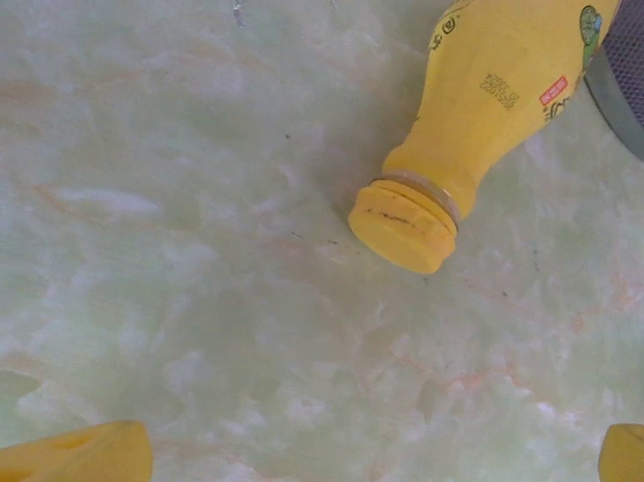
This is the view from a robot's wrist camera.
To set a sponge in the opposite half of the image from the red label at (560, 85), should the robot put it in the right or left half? left
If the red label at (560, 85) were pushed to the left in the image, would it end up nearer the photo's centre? yes
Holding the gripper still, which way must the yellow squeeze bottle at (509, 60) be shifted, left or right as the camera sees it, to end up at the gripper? left
